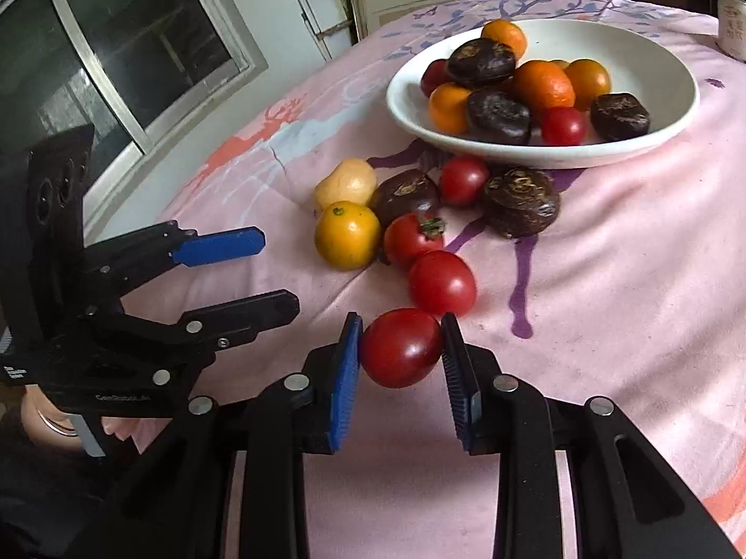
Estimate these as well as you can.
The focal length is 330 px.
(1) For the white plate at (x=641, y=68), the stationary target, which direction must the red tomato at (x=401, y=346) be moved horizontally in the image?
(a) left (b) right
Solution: (b)
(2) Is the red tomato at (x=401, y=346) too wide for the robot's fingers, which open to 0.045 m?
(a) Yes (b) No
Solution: (b)
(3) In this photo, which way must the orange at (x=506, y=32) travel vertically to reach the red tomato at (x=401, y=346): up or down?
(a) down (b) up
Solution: (a)
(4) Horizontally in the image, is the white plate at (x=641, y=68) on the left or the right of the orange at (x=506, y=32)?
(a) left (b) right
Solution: (b)
